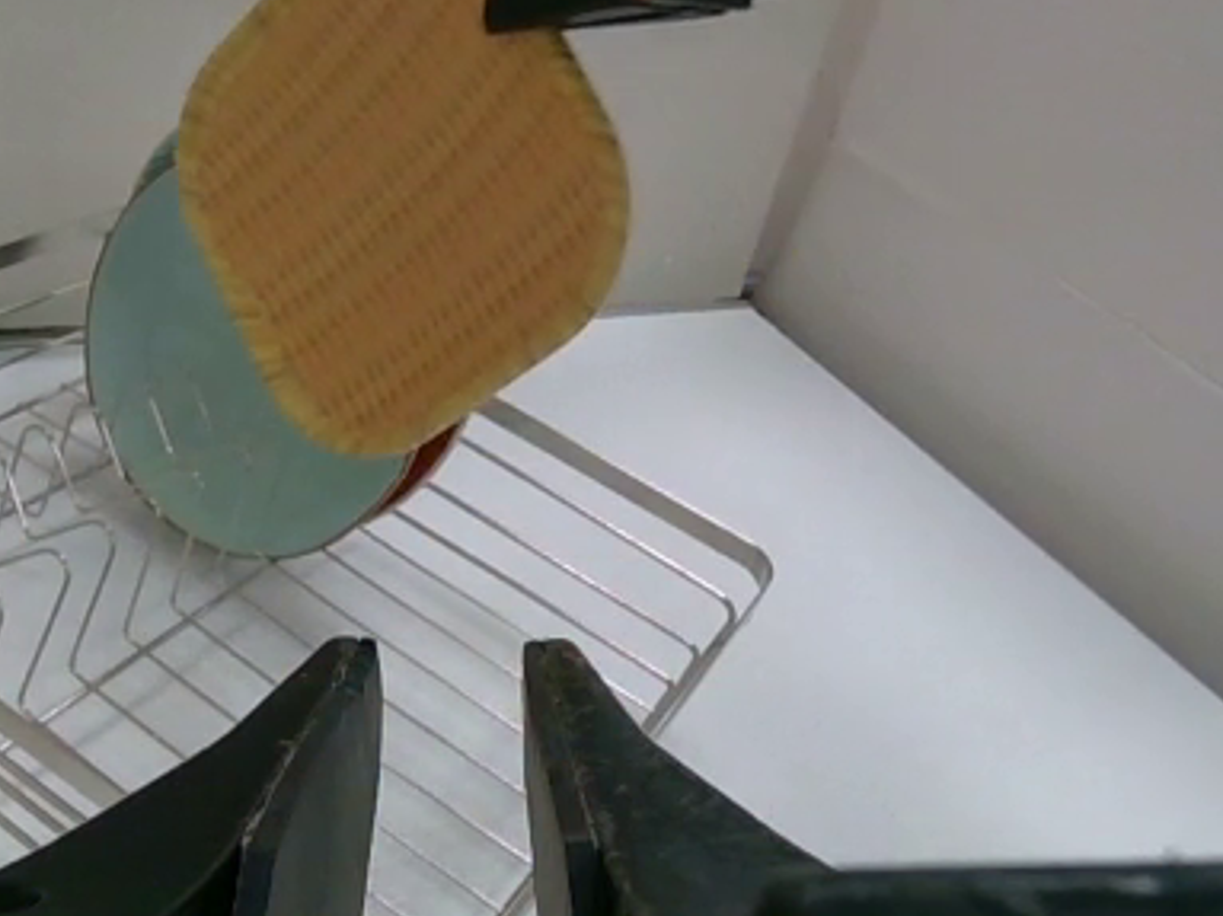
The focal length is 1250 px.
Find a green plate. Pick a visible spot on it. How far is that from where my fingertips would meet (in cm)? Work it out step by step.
Where the fingertips would meet: at (445, 658), depth: about 14.9 cm
Green plate: at (218, 397), depth: about 61.2 cm
Forward = object depth - fingertip depth = 61.2 - 14.9 = 46.3 cm
Right of the fingertips: about -12.9 cm
Down from the fingertips: about -7.7 cm
Straight-line distance = sqrt(forward^2 + right^2 + down^2) = sqrt(46.3^2 + (-12.9)^2 + (-7.7)^2) = 48.7 cm
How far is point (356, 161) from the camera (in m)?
0.514
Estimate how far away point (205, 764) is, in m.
0.102
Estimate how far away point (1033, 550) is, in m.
0.895
